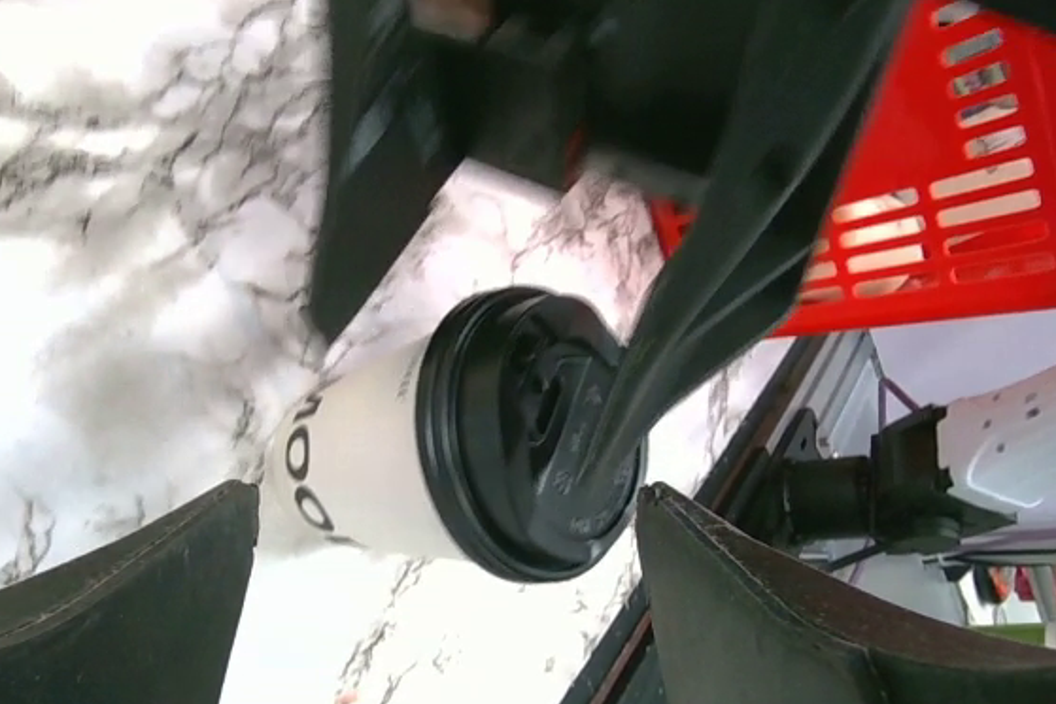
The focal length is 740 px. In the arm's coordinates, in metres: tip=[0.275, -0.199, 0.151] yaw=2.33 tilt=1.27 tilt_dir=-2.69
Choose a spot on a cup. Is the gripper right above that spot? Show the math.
Cup: pixel (439, 452)
Going straight down, the gripper lands at: (163, 540)
Gap right in the picture ≈ 0.024 m
Gap up in the picture ≈ 0.017 m
Picture right, in the arm's axes = (cos(yaw), sin(yaw)) = (cos(2.33), sin(2.33)) = (-0.688, 0.725)
Picture up, in the arm's axes = (-sin(yaw), cos(yaw)) = (-0.725, -0.688)
Move = gap right * picture right + gap up * picture up = 0.024 * (-0.688, 0.725) + 0.017 * (-0.725, -0.688) = (-0.029, 0.006) m
New position = tip + move = (0.275, -0.199) + (-0.029, 0.006) = (0.246, -0.193) m
Distance to move = sqrt((-0.029)^2 + 0.006^2) = 0.030 m
Lined up (within 0.02 m)? 0.030 >= 0.02, so no
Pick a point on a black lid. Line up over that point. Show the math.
Black lid: pixel (522, 359)
Going straight down, the gripper lands at: (163, 540)
Gap right in the picture ≈ 0.043 m
Gap up in the picture ≈ 0.044 m
Picture right, in the arm's axes = (cos(yaw), sin(yaw)) = (cos(2.33), sin(2.33)) = (-0.688, 0.725)
Picture up, in the arm's axes = (-sin(yaw), cos(yaw)) = (-0.725, -0.688)
Move = gap right * picture right + gap up * picture up = 0.043 * (-0.688, 0.725) + 0.044 * (-0.725, -0.688) = (-0.061, 0.001) m
New position = tip + move = (0.275, -0.199) + (-0.061, 0.001) = (0.214, -0.198) m
Distance to move = sqrt((-0.061)^2 + 0.001^2) = 0.061 m
Already lined up (within 0.02 m)? 0.061 >= 0.02, so no
